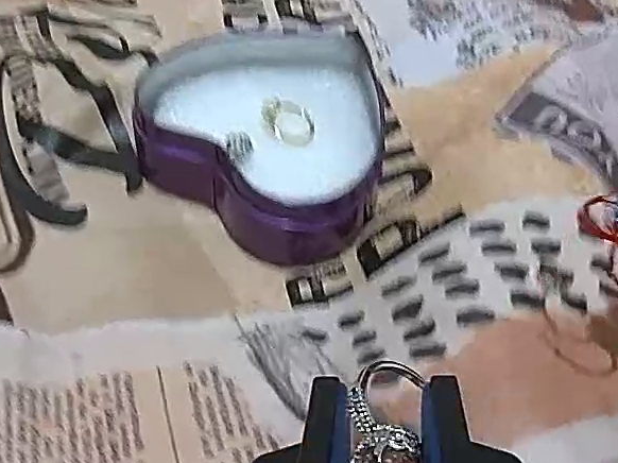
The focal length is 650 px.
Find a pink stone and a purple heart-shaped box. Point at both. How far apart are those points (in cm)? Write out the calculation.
Pink stone: at (385, 459), depth ≈ 12.0 cm
Purple heart-shaped box: at (282, 230), depth ≈ 22.4 cm
Offset across the image ≈ 5.7 cm
Depth offset = 22.4 − 12.0 = 10.4 cm
Straight-line distance = √(offset across the image² + depth offset²) = √(5.7² + 10.4²) = 11.9 cm
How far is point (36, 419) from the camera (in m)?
0.165
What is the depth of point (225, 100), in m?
0.254
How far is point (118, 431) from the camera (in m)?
0.173
